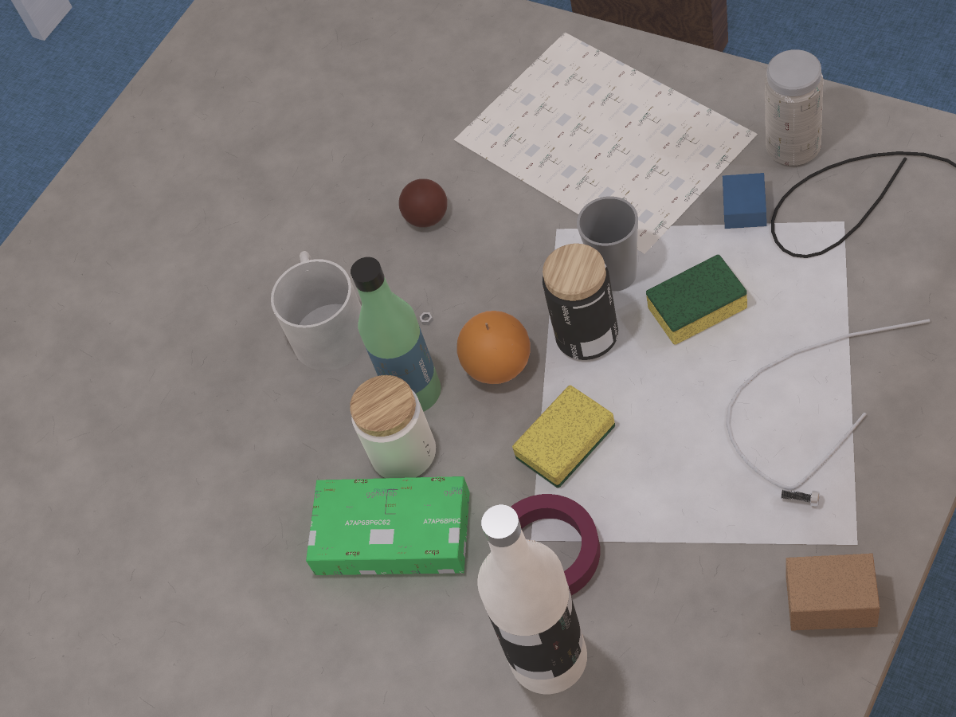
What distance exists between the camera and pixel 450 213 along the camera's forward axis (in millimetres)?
1781

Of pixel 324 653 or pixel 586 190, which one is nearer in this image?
pixel 324 653

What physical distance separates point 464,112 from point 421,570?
61.5 cm

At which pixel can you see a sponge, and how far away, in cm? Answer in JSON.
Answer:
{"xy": [696, 299], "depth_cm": 161.8}

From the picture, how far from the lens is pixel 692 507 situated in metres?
1.526

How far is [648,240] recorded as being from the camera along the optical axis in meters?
1.710

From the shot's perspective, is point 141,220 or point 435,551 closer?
point 435,551

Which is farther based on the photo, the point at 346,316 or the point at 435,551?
the point at 346,316

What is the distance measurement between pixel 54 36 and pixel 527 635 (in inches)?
99.61

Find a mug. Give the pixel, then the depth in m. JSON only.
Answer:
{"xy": [316, 303], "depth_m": 1.727}

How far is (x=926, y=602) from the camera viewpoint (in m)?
2.387

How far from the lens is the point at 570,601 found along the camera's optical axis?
134.4cm

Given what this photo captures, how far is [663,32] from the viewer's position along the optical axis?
304.1 centimetres

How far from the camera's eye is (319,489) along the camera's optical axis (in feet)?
5.148

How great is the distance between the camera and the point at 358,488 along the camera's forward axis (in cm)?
156.2

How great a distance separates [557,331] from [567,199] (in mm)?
217

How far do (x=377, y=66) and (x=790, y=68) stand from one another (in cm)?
55.4

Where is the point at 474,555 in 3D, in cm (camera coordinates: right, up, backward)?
(-0.4, -20.1, -154.0)

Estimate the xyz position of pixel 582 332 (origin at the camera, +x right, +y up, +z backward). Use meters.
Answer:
(0.110, 0.027, -1.588)
